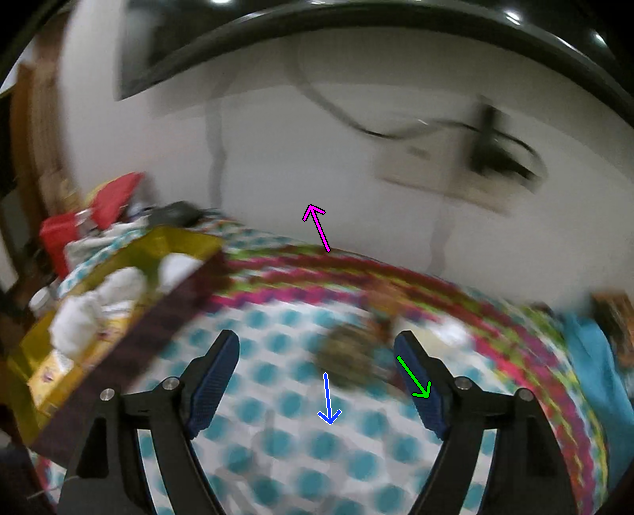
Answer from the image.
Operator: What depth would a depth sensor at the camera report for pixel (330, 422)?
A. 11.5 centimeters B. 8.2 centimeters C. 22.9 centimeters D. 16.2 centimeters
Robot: D
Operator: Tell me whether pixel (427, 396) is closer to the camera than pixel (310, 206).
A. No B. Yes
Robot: B
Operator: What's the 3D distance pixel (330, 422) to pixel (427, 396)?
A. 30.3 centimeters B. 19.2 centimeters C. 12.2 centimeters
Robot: C
